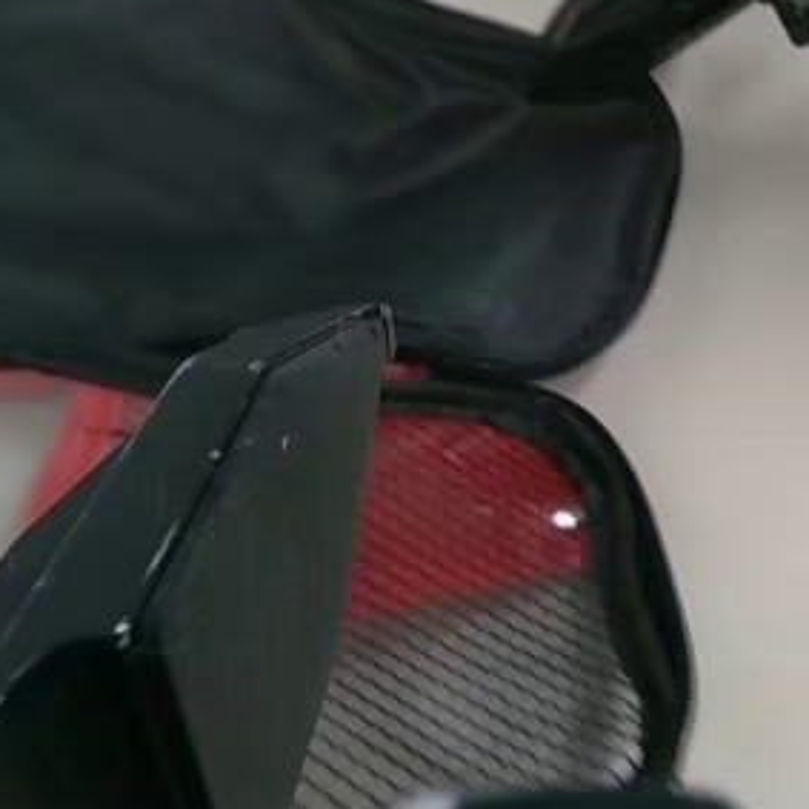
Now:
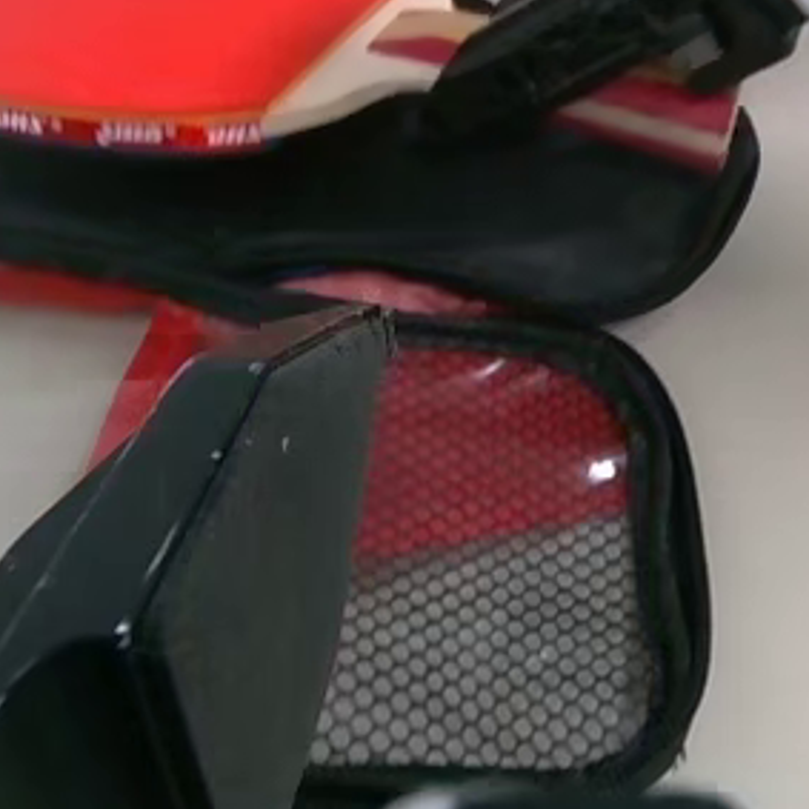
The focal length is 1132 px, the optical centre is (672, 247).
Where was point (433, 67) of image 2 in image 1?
moved
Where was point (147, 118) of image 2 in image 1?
moved
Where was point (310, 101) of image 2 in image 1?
moved
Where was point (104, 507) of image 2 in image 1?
on the gripper
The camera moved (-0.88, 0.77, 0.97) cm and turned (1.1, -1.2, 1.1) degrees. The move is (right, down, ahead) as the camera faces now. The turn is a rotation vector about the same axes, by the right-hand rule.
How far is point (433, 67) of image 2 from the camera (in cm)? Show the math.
Match in image 1: it moved, so can't triangulate
Estimated depth ≈ 29.3 cm
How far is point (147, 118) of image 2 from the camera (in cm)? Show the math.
Match in image 1: it moved, so can't triangulate
Estimated depth ≈ 26.2 cm
